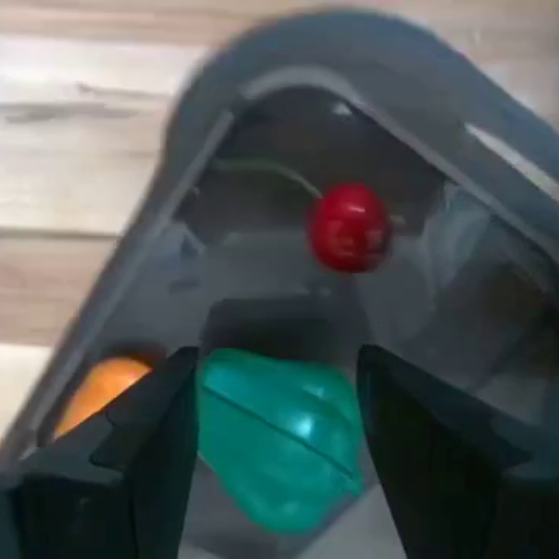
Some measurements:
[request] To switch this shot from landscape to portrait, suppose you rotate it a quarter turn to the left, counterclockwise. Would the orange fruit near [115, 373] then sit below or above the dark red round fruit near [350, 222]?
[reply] below
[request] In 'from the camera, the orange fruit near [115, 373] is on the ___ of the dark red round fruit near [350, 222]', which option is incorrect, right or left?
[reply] right
